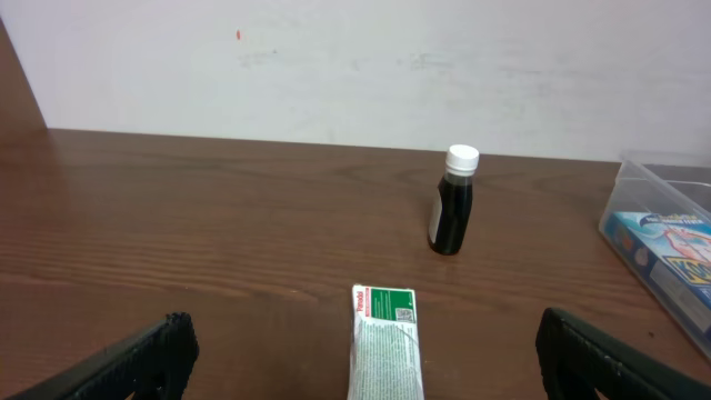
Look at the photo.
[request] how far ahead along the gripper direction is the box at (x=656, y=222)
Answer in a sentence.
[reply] The gripper's remaining advance to be level with the box at (x=656, y=222) is 25.2 cm.
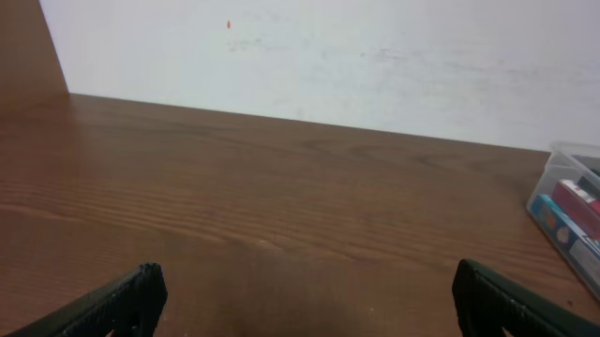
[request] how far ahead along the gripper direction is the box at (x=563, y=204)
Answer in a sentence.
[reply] The gripper's remaining advance to be level with the box at (x=563, y=204) is 24.5 cm.
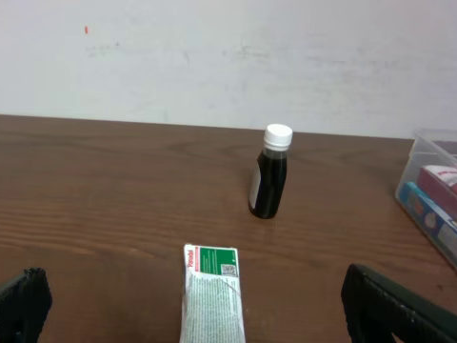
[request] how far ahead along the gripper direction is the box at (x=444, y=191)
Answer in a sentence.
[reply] The gripper's remaining advance to be level with the box at (x=444, y=191) is 24.5 cm.
